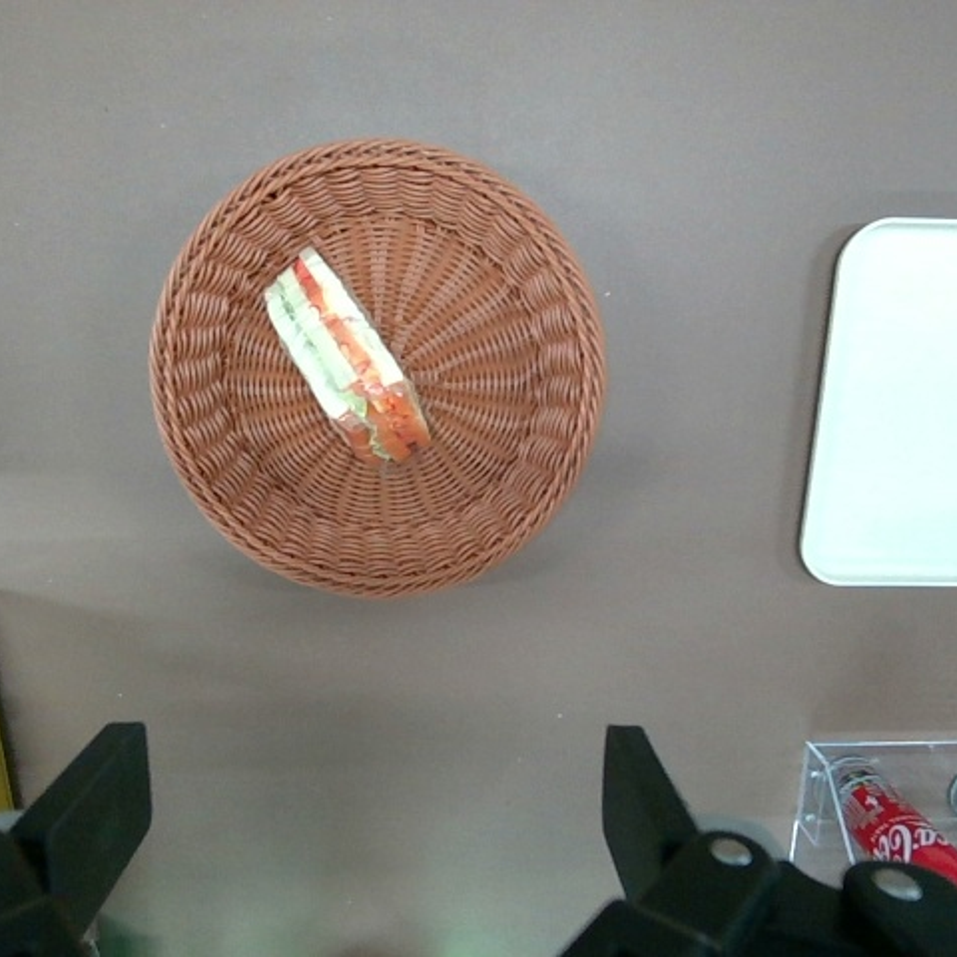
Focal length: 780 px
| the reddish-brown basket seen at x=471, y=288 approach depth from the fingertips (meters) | 0.387 |
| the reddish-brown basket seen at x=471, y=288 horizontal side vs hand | right |
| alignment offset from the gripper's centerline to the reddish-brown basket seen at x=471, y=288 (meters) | right by 0.036; up by 0.126 |
